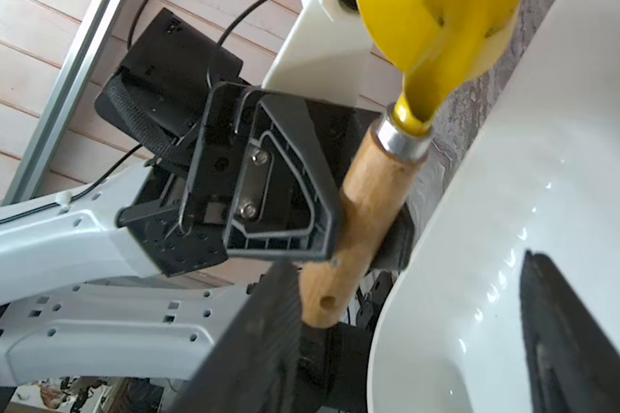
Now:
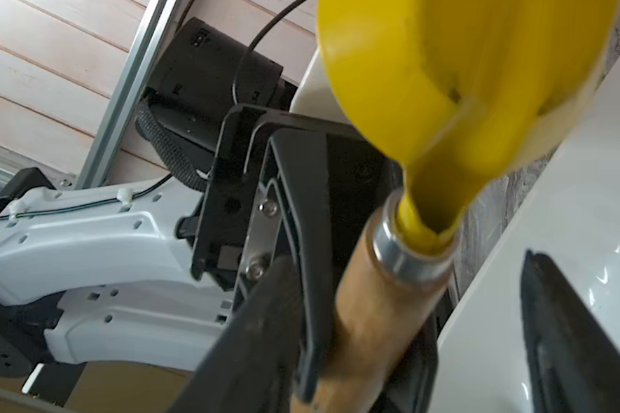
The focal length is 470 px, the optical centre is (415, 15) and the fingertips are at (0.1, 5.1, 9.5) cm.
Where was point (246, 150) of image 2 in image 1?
[235, 114]
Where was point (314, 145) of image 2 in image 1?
[298, 105]
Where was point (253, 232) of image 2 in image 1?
[245, 179]
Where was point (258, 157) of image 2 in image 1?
[247, 119]
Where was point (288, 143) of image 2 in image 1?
[275, 104]
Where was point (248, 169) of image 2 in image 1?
[239, 129]
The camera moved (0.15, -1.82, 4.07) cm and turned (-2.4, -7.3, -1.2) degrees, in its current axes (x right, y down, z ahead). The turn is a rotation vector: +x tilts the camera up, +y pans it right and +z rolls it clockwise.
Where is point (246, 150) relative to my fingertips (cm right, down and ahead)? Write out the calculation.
Match in image 1: (235, 114)
Lens distortion: small
Without the rotation = (235, 114) rotated by (2.4, 7.3, 1.2) degrees = (300, 87)
Shift in y = 87 - 150 = -63 px
Pixels from centre = 87 - 15 = 72 px
Depth = (focal length * move down - pixels from centre * move ahead) / shift = (470 * (-1.82) - 72 * 4.07) / (-63) = (-855.4 - 293.04) / (-63) = -1148.44 / (-63) = 18.2 cm
Right of the camera ~ -6.6 cm
Down from the camera ~ 4.9 cm
Offset = (right, down, depth) - fingertips = (-6.6, 4.9, 18.2) - (0.1, 5.1, 9.5) = (-6.7, -0.2, 8.7) cm
Between the fingers? no
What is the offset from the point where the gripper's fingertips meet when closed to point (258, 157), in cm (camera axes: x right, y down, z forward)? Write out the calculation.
Match in image 1: (247, 119)
Lens distortion: small
Without the rotation = (247, 119) rotated by (2.4, 7.3, 1.2) degrees = (311, 92)
Shift in y = 92 - 157 = -65 px
Pixels from centre = 92 - 15 = 77 px
Depth = (focal length * move down - pixels from centre * move ahead) / shift = (470 * (-1.82) - 77 * 4.07) / (-65) = (-855.4 - 313.39) / (-65) = -1168.79 / (-65) = 18.0 cm
Right of the camera ~ -6.0 cm
Down from the camera ~ 5.1 cm
Offset = (right, down, depth) - fingertips = (-6.0, 5.1, 18.0) - (0.1, 5.1, 9.5) = (-6.1, 0.0, 8.5) cm
Between the fingers? no
